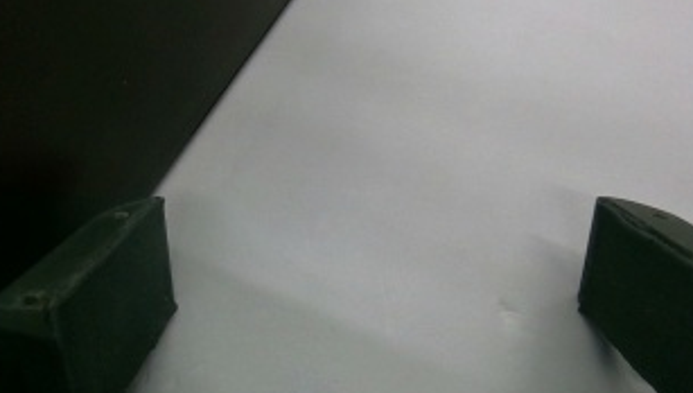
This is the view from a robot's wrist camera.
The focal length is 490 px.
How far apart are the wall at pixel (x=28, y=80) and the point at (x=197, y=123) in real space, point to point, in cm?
5.8
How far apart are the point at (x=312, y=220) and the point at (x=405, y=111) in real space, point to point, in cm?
4.7
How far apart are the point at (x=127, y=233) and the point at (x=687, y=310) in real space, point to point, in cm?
8.9
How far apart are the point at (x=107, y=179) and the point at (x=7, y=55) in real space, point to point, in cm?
4.0
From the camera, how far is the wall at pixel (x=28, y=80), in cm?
9.6
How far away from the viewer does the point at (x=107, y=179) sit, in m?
0.124
